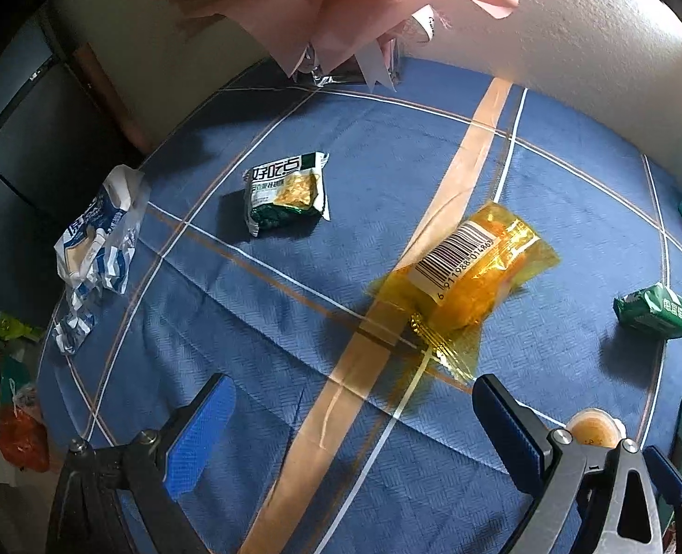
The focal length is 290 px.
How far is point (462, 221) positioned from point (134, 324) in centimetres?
28.6

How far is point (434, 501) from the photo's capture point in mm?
119

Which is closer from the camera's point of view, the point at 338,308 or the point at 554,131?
the point at 338,308

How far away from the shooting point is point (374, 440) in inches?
5.59

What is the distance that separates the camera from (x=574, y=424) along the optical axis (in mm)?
112

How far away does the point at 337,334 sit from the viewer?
0.566 ft

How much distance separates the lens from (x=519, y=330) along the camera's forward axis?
0.498 feet

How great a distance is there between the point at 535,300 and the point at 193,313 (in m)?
0.245

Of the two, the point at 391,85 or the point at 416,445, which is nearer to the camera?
the point at 416,445

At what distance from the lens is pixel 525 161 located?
0.677ft

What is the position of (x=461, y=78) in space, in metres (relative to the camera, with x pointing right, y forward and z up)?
(0.151, 0.280, 0.260)

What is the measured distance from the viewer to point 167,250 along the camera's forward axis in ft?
0.768

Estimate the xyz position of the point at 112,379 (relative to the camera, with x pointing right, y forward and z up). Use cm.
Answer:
(-21.2, 18.9, -8.9)

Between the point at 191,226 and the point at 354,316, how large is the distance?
0.177m

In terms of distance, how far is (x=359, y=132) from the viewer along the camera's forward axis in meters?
0.251

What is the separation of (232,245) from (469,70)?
0.377 metres

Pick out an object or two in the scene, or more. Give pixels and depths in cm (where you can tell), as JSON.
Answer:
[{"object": "green-and-white cracker packet", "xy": [287, 192], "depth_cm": 19.7}, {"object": "blue-white wrapper", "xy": [97, 241]}, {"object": "orange transparent snack packet", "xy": [469, 281]}]

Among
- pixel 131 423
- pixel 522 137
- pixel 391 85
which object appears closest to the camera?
pixel 131 423
